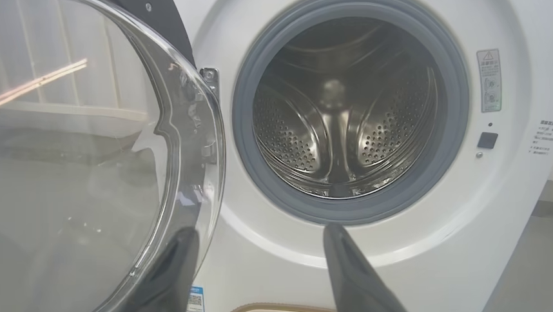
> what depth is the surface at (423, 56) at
~43.0 cm
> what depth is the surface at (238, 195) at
~51.4 cm
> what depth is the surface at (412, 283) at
~52.5 cm
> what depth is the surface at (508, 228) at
~47.2 cm
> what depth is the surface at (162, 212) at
~36.6 cm
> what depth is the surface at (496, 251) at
~48.8 cm
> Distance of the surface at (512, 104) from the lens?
~42.5 cm
